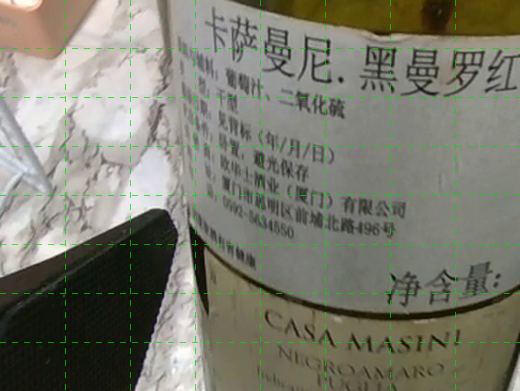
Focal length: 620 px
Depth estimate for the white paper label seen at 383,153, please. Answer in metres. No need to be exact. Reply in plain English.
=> Estimated at 0.08m.
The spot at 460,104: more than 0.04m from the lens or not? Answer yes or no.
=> Yes
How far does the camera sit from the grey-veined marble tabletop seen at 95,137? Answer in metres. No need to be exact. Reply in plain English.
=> That's 0.39m.
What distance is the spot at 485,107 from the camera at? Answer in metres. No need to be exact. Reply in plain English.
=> Close to 0.07m.
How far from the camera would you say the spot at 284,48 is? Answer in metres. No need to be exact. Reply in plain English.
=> It's about 0.07m away.
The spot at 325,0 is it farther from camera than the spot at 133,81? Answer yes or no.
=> No
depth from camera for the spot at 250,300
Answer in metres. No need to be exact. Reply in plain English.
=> 0.10m.
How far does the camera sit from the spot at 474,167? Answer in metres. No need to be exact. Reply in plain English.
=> 0.08m or so.
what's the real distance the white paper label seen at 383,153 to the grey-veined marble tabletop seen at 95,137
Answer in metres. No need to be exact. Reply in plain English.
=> Roughly 0.33m.
